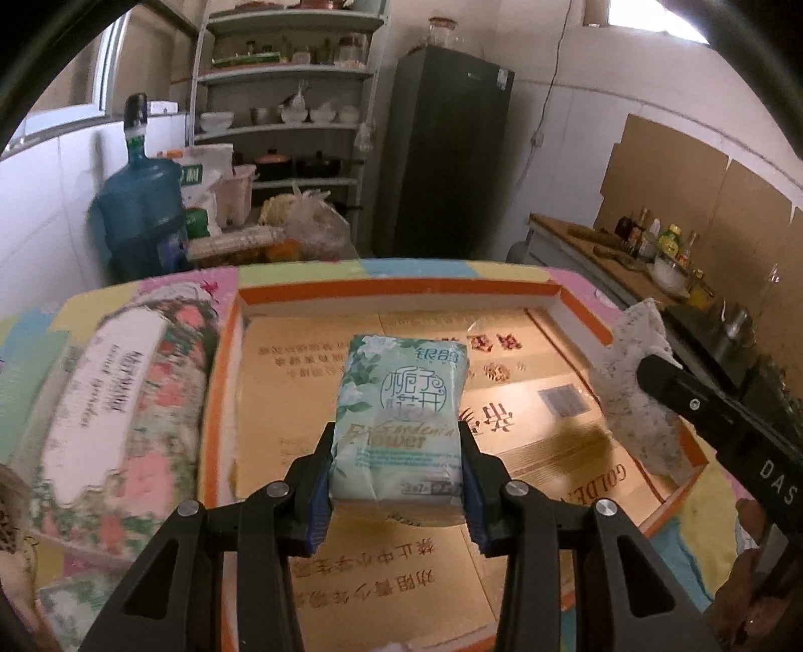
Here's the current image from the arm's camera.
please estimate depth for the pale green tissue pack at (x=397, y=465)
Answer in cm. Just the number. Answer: 9.5
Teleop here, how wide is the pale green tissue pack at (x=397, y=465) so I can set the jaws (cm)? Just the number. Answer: 4.3
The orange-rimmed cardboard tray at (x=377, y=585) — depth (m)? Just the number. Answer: 0.104
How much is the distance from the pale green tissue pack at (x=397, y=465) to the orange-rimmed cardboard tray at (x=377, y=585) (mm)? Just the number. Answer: 65
